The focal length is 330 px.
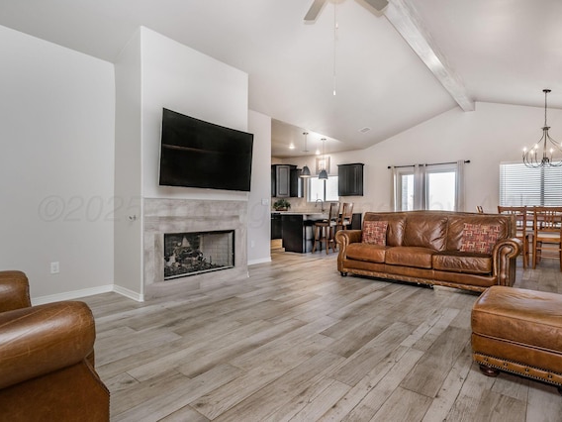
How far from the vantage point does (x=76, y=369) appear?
46.2 inches

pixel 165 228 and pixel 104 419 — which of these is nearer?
pixel 104 419

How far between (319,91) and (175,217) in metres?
3.36

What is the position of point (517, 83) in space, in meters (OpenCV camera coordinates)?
(4.10, -2.20, 5.50)

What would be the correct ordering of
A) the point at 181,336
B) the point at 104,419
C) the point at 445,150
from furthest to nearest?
the point at 445,150 > the point at 181,336 > the point at 104,419

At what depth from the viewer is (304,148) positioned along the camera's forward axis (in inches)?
363

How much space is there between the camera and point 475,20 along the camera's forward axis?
3.75 metres

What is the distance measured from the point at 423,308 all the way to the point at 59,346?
316 centimetres

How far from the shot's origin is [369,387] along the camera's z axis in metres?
1.84

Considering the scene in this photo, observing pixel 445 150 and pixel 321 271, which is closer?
pixel 321 271

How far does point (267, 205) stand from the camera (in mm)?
5987

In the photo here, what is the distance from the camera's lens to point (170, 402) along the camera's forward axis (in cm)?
173

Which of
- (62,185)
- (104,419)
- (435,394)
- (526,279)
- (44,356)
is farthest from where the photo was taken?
(526,279)

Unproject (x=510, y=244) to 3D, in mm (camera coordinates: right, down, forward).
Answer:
(2591, 374, 3601)

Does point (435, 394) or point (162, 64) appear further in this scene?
point (162, 64)

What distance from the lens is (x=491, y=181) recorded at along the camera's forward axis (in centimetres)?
721

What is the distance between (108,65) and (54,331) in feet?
13.0

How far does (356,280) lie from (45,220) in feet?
12.5

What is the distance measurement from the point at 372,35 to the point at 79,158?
406 cm

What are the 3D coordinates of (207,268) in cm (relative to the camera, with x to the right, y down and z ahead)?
(-99, 78, 440)

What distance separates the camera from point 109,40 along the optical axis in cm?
367

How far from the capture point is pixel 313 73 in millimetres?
5065

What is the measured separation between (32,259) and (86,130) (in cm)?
153
